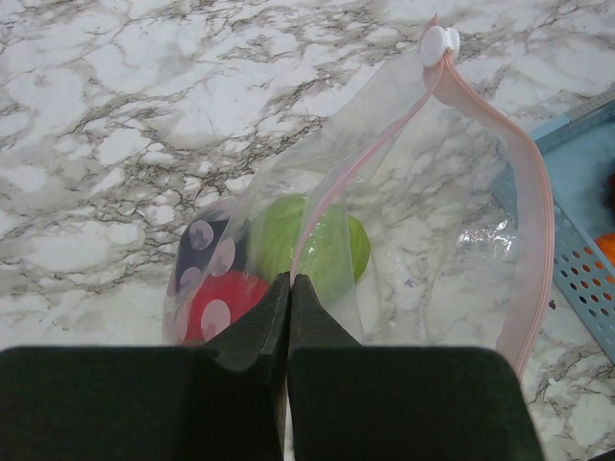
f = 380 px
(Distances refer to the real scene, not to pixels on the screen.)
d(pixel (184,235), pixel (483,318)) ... 30.4 cm
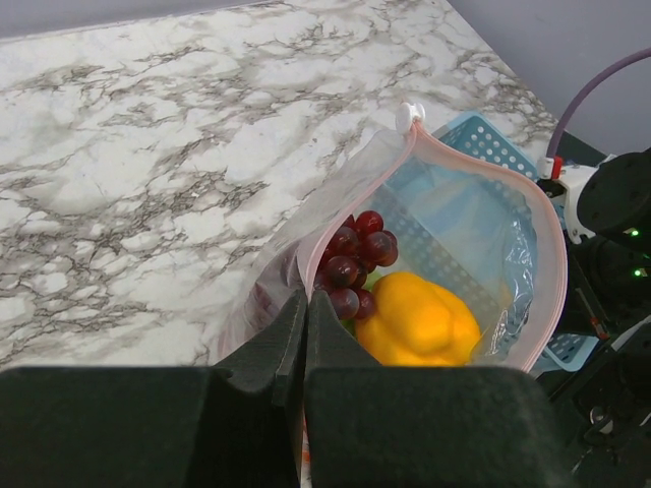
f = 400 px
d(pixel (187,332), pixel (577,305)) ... 38.2 cm
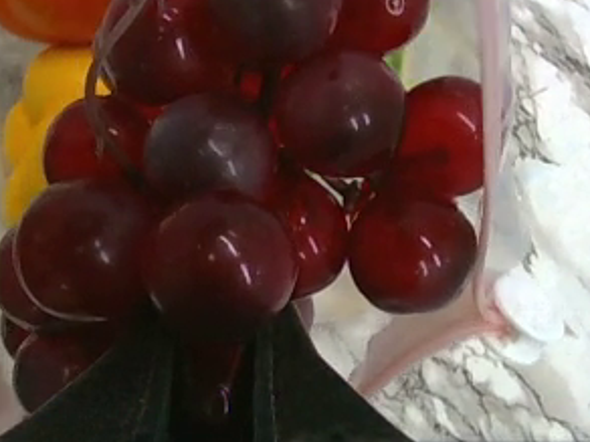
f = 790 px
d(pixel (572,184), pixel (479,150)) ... 29.8 cm
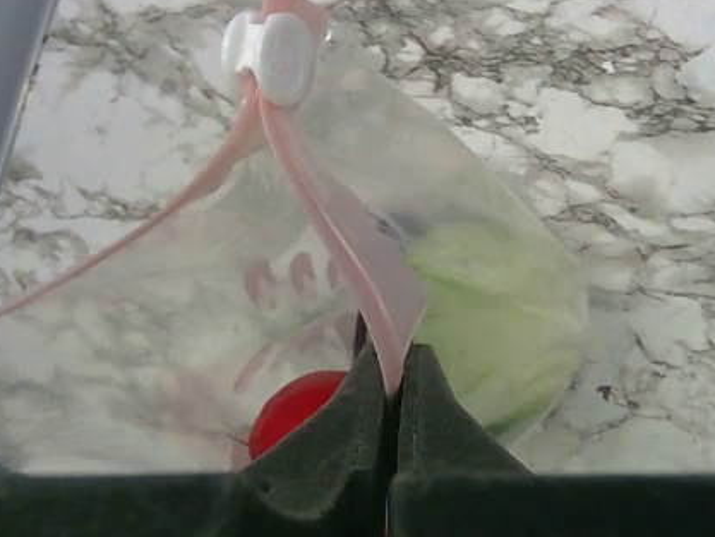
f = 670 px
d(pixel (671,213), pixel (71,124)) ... 46.8 cm
